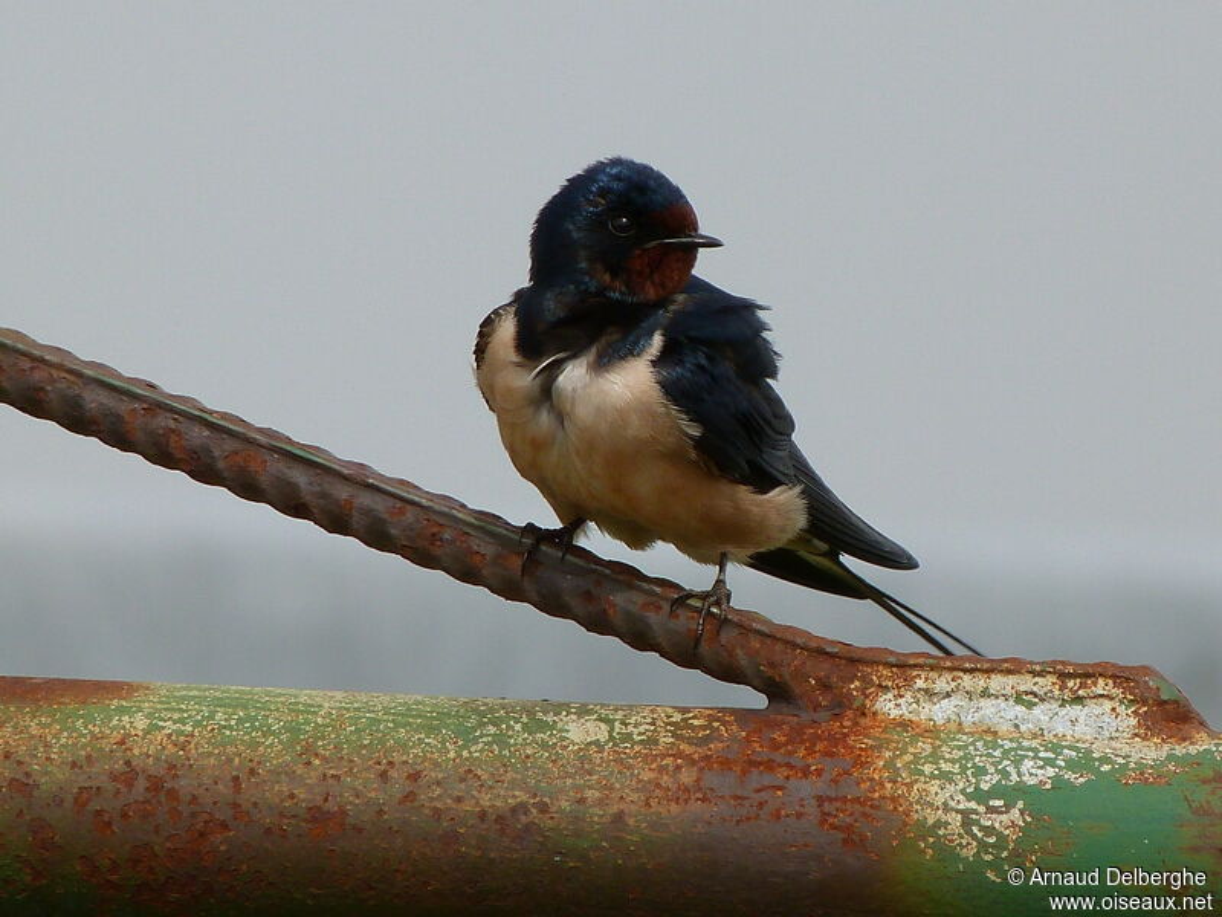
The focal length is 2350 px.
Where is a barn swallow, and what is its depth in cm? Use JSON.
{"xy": [663, 401], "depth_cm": 41.6}
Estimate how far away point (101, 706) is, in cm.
28.9
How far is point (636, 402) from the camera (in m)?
0.414
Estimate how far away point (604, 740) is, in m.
0.287
